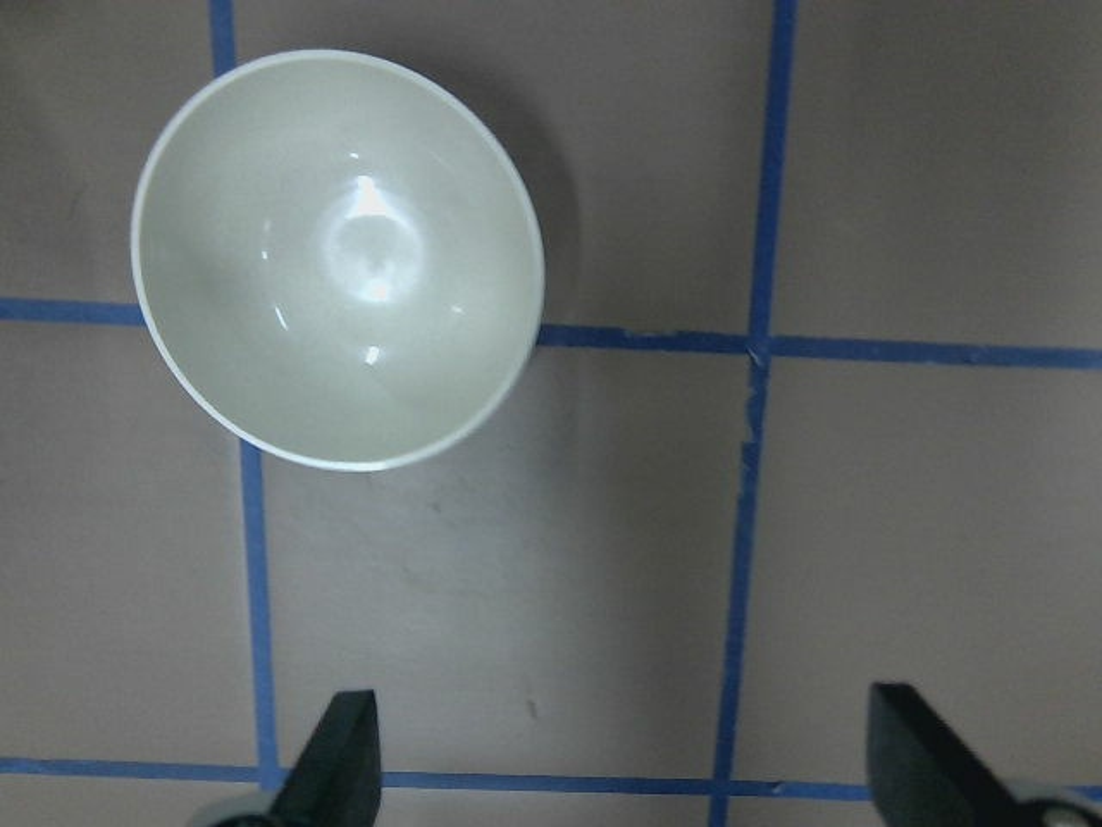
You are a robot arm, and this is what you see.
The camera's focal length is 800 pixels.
<question>The bowl: how wide? Round it.</question>
<answer>16cm.</answer>
<question>What's the distance to the bowl from the camera position? Round it.</question>
<answer>36cm.</answer>
